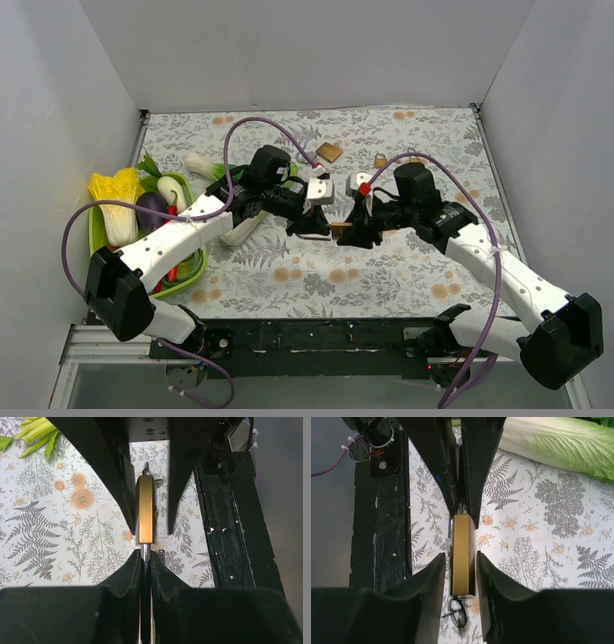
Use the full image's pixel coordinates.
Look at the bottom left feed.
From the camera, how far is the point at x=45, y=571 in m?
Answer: around 0.33 m
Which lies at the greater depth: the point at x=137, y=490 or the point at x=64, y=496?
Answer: the point at x=64, y=496
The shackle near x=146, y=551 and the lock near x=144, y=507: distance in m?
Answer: around 0.03 m
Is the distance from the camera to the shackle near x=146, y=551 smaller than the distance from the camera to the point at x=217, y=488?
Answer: yes
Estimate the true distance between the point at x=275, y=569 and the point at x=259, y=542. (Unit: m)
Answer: around 0.06 m
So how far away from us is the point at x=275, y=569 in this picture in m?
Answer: around 0.36 m
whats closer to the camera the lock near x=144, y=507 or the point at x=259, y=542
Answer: the lock near x=144, y=507
